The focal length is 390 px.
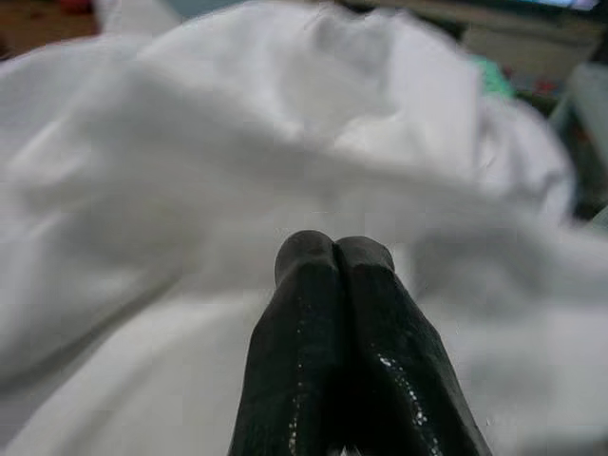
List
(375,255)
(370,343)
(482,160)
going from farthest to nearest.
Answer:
(482,160) → (375,255) → (370,343)

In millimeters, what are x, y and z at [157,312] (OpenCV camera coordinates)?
(-45, 25, 114)

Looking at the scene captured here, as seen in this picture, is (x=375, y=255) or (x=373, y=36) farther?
(x=373, y=36)

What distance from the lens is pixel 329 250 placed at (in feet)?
0.285

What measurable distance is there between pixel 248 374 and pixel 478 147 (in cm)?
18.2

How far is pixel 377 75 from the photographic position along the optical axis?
0.737ft

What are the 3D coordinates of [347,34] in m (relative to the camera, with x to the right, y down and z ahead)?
(0.022, -0.111, 0.221)

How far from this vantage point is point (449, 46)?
246mm

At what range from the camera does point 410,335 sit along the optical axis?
0.199ft

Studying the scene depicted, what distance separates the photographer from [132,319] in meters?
0.114

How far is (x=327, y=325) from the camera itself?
6.2 centimetres

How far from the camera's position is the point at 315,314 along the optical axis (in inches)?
2.48

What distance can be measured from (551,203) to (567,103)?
0.898m

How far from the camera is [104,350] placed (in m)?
0.108

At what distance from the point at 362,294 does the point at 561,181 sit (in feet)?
0.695

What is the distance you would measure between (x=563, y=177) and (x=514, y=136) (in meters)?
0.038

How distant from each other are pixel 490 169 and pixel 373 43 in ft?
0.341

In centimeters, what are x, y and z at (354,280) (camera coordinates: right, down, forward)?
(0.9, 1.0, 7.2)

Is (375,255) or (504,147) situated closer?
(375,255)

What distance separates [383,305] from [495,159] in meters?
0.167

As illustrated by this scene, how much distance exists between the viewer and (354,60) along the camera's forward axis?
0.218 m

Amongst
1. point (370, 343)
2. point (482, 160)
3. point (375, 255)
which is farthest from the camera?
point (482, 160)
